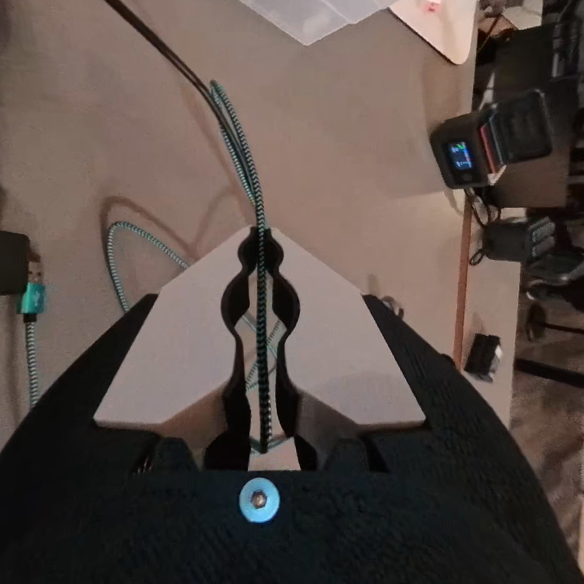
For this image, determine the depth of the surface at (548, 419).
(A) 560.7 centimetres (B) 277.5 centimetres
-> (B) 277.5 centimetres
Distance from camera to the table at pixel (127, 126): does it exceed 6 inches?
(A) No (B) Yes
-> (B) Yes
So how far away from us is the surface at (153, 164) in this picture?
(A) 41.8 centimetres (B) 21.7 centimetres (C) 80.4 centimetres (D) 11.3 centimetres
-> (B) 21.7 centimetres
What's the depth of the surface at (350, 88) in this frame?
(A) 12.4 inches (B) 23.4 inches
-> (A) 12.4 inches
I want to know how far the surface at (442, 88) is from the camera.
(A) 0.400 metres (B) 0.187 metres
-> (A) 0.400 metres
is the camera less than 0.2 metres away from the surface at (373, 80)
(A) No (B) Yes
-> (A) No
